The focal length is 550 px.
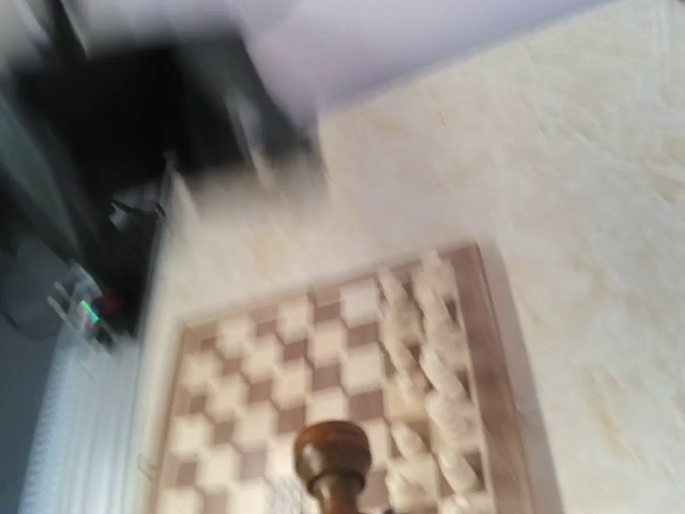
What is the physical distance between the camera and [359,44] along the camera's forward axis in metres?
0.684

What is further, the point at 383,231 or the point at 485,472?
the point at 383,231

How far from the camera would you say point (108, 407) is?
0.508 metres

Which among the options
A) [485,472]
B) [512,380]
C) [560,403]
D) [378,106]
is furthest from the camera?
[378,106]

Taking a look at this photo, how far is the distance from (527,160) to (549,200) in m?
0.062

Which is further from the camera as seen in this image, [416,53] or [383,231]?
[416,53]

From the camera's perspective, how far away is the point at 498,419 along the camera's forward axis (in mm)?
328

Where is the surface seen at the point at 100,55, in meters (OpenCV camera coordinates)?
(-0.067, -0.057, 0.142)

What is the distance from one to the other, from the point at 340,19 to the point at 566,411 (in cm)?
53.5

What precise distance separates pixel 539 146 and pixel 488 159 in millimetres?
52

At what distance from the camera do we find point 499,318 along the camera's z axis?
1.328ft

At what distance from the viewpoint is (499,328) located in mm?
399

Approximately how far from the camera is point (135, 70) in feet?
0.484

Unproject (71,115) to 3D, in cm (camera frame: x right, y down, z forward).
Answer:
(-7.4, -4.0, 14.1)

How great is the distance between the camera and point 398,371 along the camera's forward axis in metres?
0.380

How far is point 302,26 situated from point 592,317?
494 mm

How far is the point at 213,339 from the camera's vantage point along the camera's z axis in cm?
47.9

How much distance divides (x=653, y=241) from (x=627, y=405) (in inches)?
5.52

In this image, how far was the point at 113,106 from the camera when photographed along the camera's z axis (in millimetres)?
148

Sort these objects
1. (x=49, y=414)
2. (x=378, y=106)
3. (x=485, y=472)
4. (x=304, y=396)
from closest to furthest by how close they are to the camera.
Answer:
(x=485, y=472), (x=304, y=396), (x=49, y=414), (x=378, y=106)

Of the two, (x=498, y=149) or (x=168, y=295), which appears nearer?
(x=498, y=149)

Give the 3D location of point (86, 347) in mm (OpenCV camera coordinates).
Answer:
(-285, 102, 584)

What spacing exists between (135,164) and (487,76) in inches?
21.66
